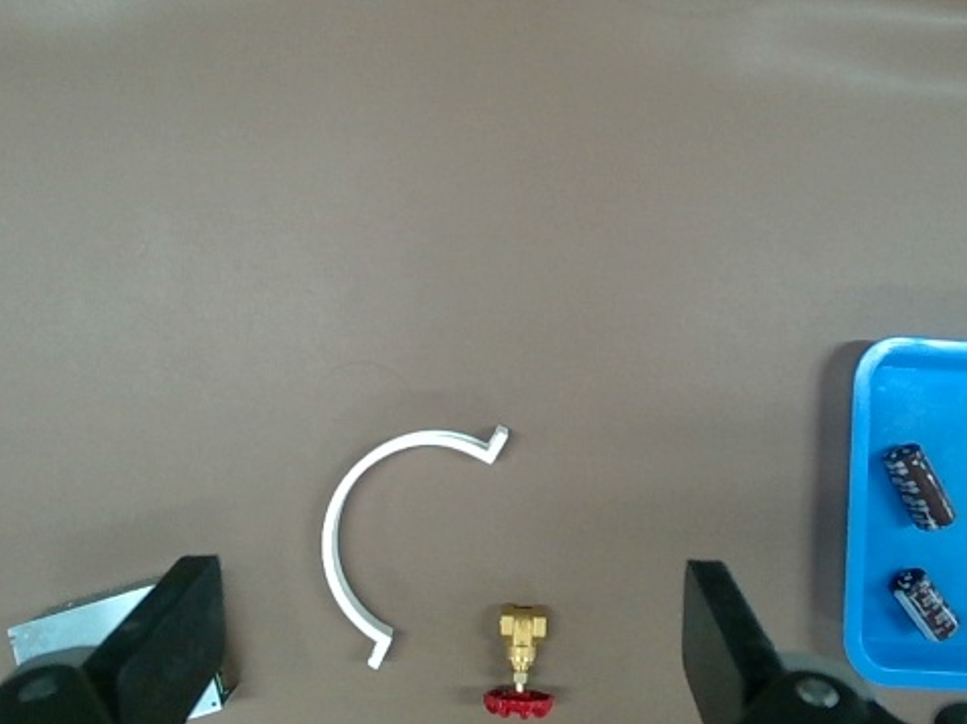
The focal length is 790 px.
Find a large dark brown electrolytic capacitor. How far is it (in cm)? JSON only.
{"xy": [907, 464], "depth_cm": 59.7}
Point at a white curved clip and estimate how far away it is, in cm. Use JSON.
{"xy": [448, 439], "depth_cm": 58.5}
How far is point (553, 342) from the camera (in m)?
0.617
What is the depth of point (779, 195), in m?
0.633
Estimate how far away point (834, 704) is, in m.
0.101
